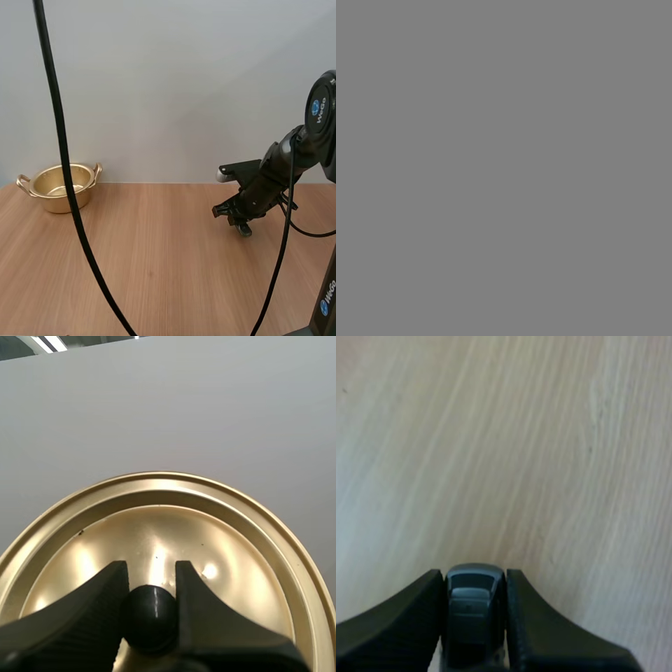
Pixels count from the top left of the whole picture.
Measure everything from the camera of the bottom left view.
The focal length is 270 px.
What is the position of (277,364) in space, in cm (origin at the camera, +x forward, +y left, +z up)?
(43.2, -17.9, 22.7)

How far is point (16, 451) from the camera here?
1.420ft

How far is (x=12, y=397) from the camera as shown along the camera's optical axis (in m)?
0.416

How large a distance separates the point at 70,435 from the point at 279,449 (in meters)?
0.344

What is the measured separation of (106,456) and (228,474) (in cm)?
20.4

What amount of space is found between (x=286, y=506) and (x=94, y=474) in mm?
337

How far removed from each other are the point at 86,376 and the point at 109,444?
106 mm

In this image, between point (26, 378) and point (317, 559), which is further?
point (317, 559)

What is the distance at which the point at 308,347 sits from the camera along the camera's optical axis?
43.2 cm

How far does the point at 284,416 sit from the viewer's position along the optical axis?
0.449 metres

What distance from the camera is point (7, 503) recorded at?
1.471 ft

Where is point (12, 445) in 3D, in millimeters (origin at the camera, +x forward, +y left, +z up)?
(431, 241, 91)

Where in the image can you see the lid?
[246,547]

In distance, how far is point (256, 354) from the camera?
42.7 centimetres

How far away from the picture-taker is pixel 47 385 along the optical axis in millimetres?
415

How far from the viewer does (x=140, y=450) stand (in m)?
0.444
